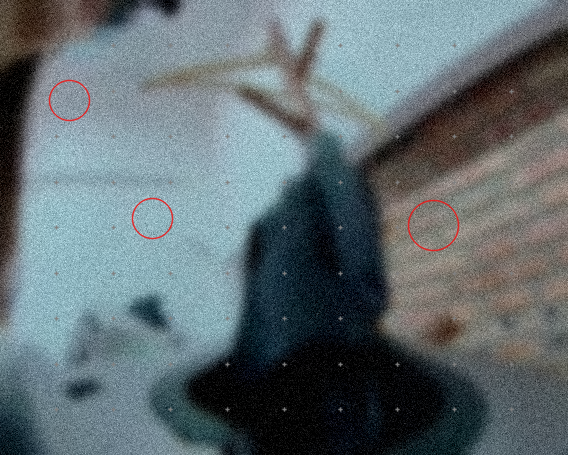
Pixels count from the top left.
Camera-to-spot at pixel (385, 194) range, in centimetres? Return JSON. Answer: {"answer_cm": 50.8}
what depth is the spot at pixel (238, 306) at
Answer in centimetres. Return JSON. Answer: {"answer_cm": 126.9}
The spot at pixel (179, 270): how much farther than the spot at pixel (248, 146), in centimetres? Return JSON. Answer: {"answer_cm": 24.8}
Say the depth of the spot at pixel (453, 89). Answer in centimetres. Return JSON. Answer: {"answer_cm": 27.9}
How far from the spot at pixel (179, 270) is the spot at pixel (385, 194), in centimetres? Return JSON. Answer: {"answer_cm": 128.3}
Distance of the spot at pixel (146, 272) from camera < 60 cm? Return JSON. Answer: {"answer": false}
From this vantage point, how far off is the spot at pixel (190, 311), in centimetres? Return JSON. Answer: {"answer_cm": 117.1}
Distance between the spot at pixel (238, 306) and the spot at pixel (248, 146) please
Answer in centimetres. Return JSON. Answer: {"answer_cm": 97.8}
